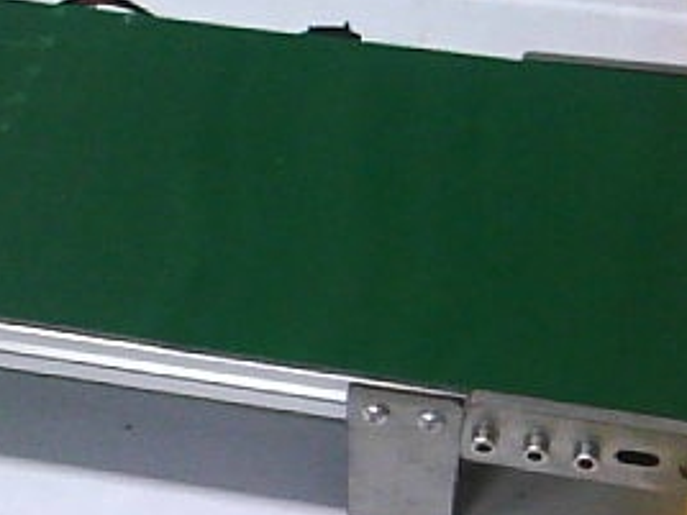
Question: Is it pixel [16, 385] or pixel [39, 316] that's farther from the camera?
Answer: pixel [16, 385]

Question: How far is pixel [316, 178] located from pixel [465, 147]?
Answer: 5.0 centimetres

Question: What distance separates pixel [465, 147] from the camera?
Answer: 41.4 centimetres

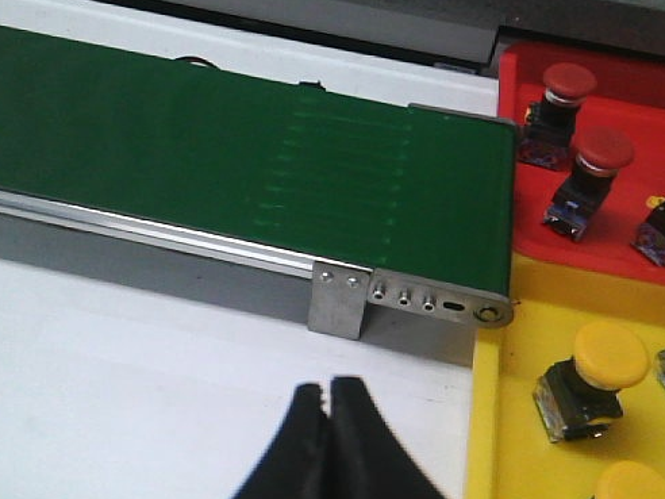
Question: Is it pixel [325, 15] or pixel [261, 118] that's farther from the camera?
Answer: pixel [325, 15]

Question: How far is pixel [325, 15] located from pixel [576, 130]?
Answer: 24.4 centimetres

Question: What distance separates pixel [498, 444] from the camera?
Answer: 38.0 centimetres

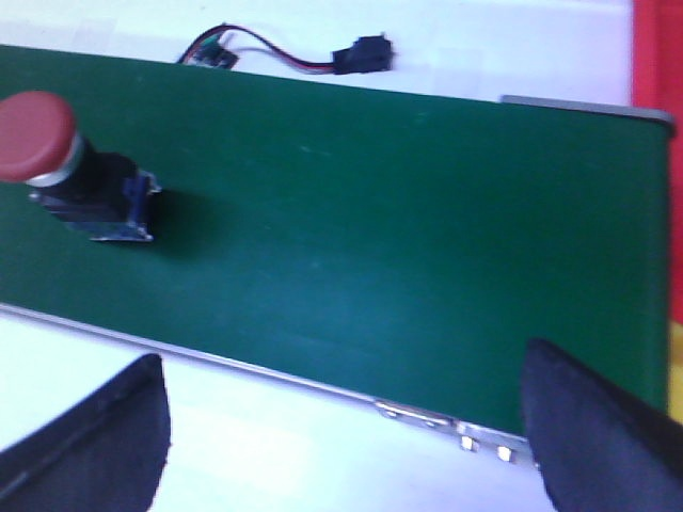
Question: Is it pixel [316, 28] or pixel [113, 415] that's farther from the camera?
Answer: pixel [316, 28]

Question: How far is pixel [52, 90] located from pixel [158, 395]?
Answer: 25.6 centimetres

Question: What distance separates pixel [393, 309] from the camera?
Answer: 22.7 centimetres

